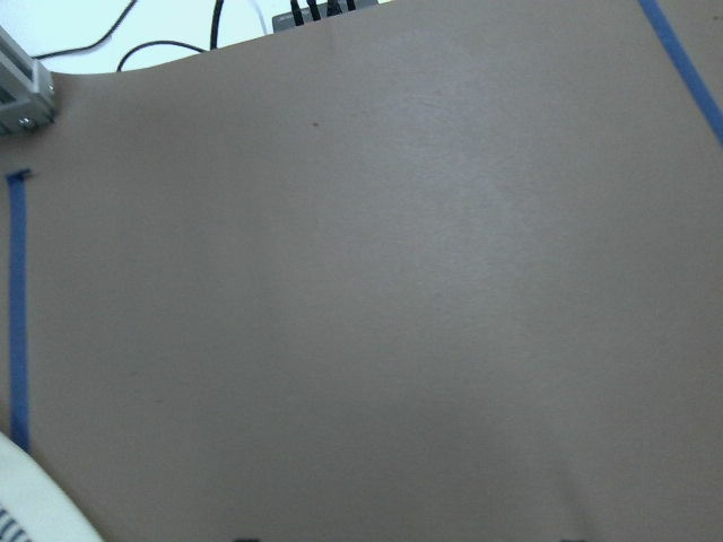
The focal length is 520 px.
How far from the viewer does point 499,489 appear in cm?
23.3

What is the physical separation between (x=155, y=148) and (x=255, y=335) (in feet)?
0.46

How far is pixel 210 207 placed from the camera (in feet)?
0.99

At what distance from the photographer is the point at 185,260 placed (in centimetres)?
29.1

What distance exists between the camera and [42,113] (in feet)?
1.05

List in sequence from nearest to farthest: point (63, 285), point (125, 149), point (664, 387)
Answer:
point (664, 387) → point (63, 285) → point (125, 149)

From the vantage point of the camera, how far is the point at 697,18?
312 mm

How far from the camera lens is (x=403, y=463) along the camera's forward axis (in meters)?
0.24

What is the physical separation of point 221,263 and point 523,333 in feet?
0.54

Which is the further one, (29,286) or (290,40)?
(290,40)

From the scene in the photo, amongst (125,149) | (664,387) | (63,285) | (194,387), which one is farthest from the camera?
(125,149)

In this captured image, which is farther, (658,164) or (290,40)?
(290,40)

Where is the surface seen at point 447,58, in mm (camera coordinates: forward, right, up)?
(321, 52, 130)

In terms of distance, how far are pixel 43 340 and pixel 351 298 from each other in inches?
6.68

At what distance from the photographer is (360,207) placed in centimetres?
29.1

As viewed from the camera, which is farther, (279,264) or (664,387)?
(279,264)

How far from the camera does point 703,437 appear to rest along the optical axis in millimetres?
231

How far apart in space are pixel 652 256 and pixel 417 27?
0.20 m

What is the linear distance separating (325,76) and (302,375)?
185 millimetres

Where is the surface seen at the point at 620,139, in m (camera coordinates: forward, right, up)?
(0.289, 0.143, 0.072)

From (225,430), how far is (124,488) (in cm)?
5.5

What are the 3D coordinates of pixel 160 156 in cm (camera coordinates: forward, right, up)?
(31.8, -12.3, 6.9)

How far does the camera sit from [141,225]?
0.30 metres
